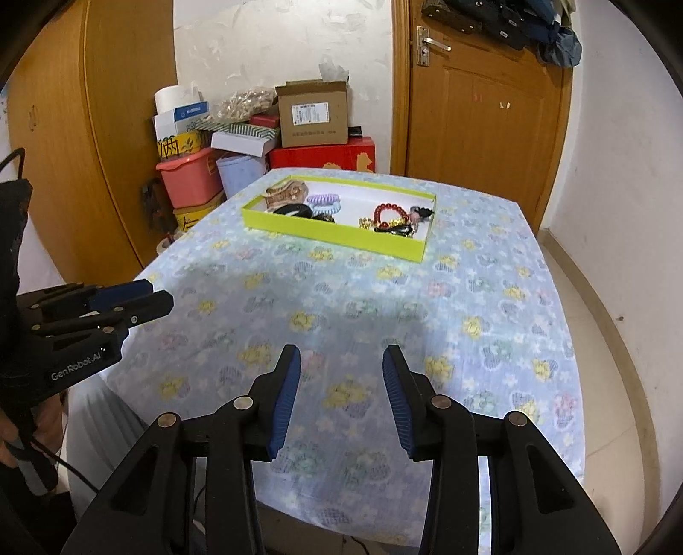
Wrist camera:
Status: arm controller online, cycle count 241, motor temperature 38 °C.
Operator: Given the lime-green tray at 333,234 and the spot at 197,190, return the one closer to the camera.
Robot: the lime-green tray at 333,234
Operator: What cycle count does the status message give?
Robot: The cycle count is 241.
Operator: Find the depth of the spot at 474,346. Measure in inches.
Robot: about 8.8 in
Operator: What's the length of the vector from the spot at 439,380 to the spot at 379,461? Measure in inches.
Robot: about 3.4 in
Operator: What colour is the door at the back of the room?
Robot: The door is brown.
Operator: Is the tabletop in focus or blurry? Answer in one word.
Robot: Focused
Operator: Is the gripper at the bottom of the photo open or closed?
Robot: It is open.
